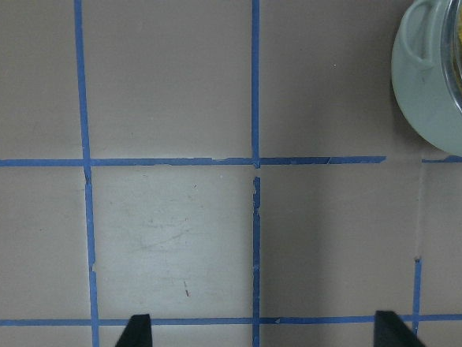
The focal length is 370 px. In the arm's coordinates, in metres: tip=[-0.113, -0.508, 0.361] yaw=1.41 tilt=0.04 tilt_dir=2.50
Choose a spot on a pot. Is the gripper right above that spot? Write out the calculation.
Pot: at (426, 95)
Spot straight below the gripper: (237, 210)
Error right in the image ≈ 0.225 m
Error up in the image ≈ 0.145 m
Image right, in the arm's axes = (cos(yaw), sin(yaw)) = (cos(1.41), sin(1.41)) = (0.160, 0.987)
Image up, in the arm's axes = (-sin(yaw), cos(yaw)) = (-0.987, 0.160)
Move = error right * image right + error up * image up = 0.225 * (0.160, 0.987) + 0.145 * (-0.987, 0.160) = (-0.107, 0.245) m
New position = tip + move = (-0.113, -0.508) + (-0.107, 0.245) = (-0.220, -0.263) m
Length of the move = sqrt((-0.107)^2 + 0.245^2) = 0.267 m
Lined up (within 0.02 m)? 0.267 >= 0.02, so no
